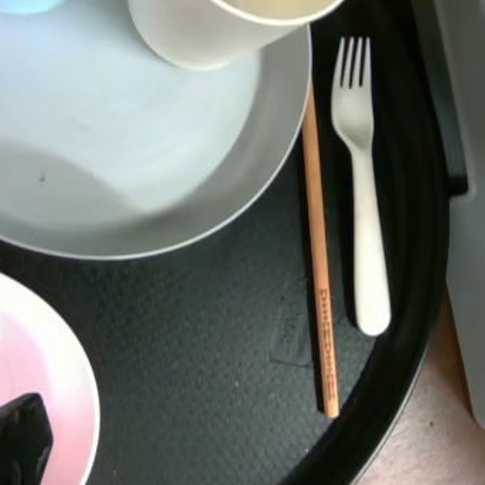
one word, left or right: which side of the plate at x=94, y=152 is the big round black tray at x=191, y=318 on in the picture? right
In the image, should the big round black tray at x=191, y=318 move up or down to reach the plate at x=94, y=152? up
